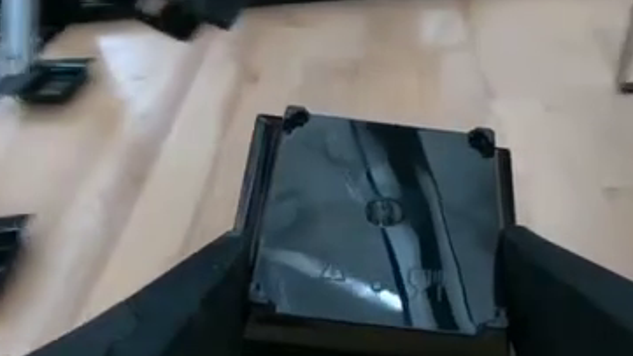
- How far away does the black square mini shaped plate located at (376, 225) sit from the point where this was shot? A rough figure will do.
- About 0.11 metres
- closer one? the spot at (64, 188) / the spot at (451, 200)
- The spot at (451, 200)
- What's the straight distance from the black square mini shaped plate located at (376, 225) over to the spot at (451, 200)? A rough figure will do.
- About 0.02 metres
